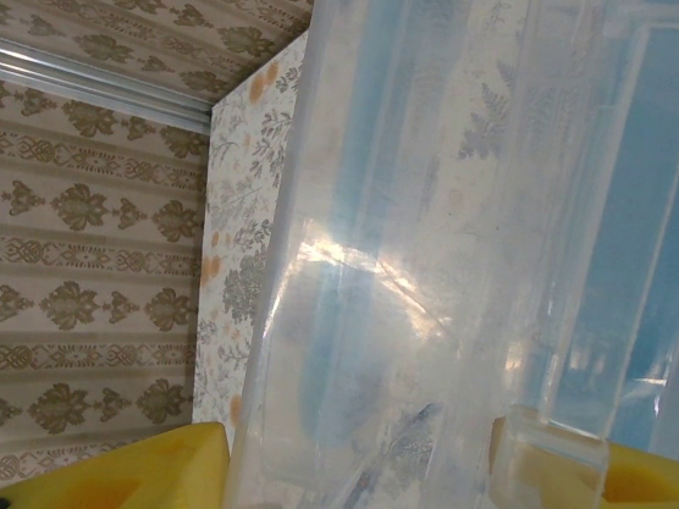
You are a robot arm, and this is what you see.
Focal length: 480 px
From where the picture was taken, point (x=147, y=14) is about 0.563 meters away.
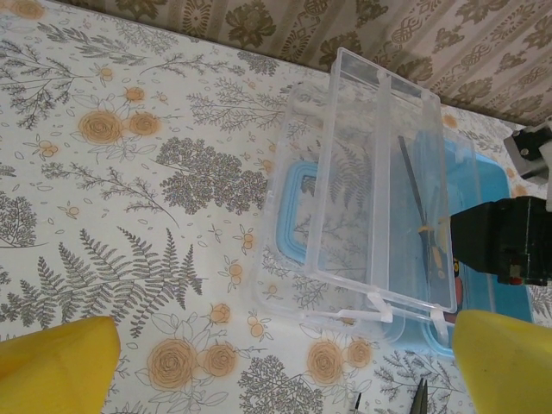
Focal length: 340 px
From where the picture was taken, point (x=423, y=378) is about 0.368 meters away.
